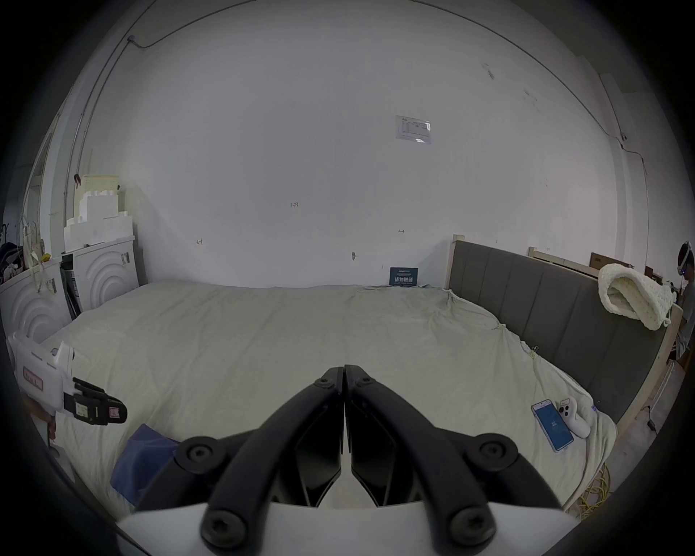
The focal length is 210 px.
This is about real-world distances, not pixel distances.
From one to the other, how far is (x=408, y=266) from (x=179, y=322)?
121.4 cm

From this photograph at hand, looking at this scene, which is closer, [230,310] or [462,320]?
[462,320]

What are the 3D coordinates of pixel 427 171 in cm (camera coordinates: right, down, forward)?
(47.5, -63.9, 106.4)

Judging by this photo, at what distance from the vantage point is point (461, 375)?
45.1 centimetres

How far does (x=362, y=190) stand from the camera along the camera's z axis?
3.545 feet

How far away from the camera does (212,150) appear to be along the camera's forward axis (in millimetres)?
937

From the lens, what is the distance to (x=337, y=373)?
99mm

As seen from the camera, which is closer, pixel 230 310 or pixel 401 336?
pixel 401 336

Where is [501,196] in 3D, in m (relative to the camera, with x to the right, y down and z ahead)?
(1.082, -0.578, 1.118)

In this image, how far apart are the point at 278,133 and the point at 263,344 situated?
1115 millimetres

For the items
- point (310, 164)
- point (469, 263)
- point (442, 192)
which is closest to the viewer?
point (469, 263)

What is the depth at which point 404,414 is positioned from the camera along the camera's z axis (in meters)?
0.062

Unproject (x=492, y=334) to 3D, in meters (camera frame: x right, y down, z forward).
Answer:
(0.518, 0.201, 0.604)

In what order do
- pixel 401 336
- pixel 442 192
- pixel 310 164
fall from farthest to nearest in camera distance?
1. pixel 442 192
2. pixel 310 164
3. pixel 401 336

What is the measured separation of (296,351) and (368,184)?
3.064 ft

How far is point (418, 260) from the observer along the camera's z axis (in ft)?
3.963

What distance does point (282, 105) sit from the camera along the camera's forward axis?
2.946 feet

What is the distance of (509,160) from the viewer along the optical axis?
40.95 inches

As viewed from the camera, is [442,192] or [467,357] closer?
[467,357]

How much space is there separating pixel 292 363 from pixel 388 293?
671 millimetres

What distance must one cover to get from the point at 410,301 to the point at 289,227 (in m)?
0.760

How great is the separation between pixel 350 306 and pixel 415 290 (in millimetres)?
423

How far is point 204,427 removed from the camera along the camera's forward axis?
0.893 ft
